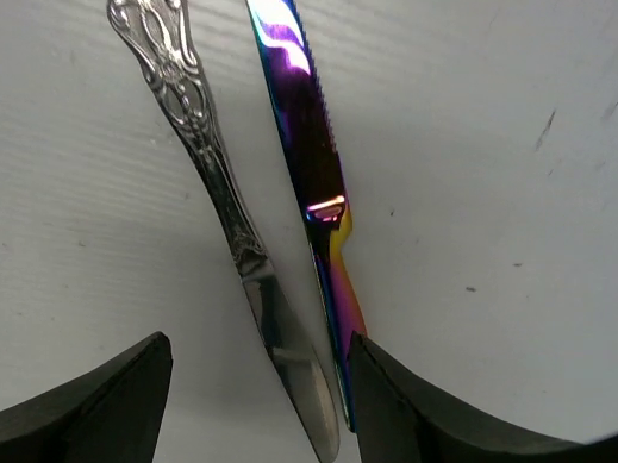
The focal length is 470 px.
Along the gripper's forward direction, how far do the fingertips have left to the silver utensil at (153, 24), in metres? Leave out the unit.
0.089
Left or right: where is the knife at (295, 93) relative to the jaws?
right
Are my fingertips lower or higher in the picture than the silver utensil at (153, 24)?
Lower.
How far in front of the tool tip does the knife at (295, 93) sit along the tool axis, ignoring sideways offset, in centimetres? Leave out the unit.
7.9
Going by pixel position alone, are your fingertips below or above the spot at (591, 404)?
Above.
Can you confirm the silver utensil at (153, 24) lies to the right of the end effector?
No.
